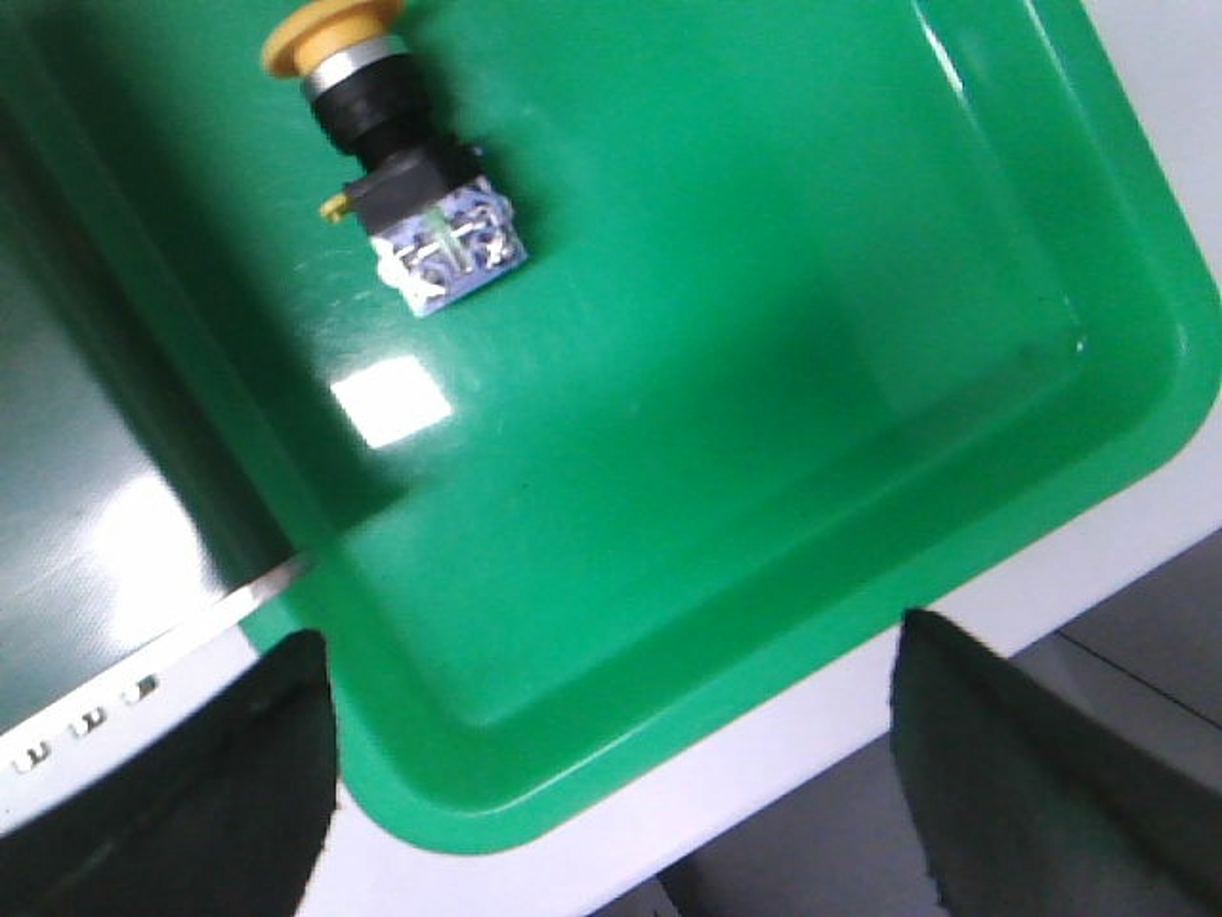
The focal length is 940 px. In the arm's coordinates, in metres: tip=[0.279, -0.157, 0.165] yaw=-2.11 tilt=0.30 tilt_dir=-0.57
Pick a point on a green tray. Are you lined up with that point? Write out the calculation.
Green tray: at (863, 304)
Where the gripper would land: (618, 515)
Offset right in the picture ≈ 0.072 m
Offset up in the picture ≈ 0.058 m
Picture right, in the arm's axes = (cos(yaw), sin(yaw)) = (cos(-2.11), sin(-2.11)) = (-0.513, -0.858)
Picture up, in the arm's axes = (-sin(yaw), cos(yaw)) = (0.858, -0.513)
Move = offset right × picture right + offset up × picture up = 0.072 × (-0.513, -0.858) + 0.058 × (0.858, -0.513) = (0.013, -0.092) m
Target = tip + move = (0.279, -0.157) + (0.013, -0.092) = (0.292, -0.249) m
Distance to move = √(0.013² + (-0.092)²) = 0.093 m
Lined up (within 0.02 m)? 0.093 ≥ 0.02, so no
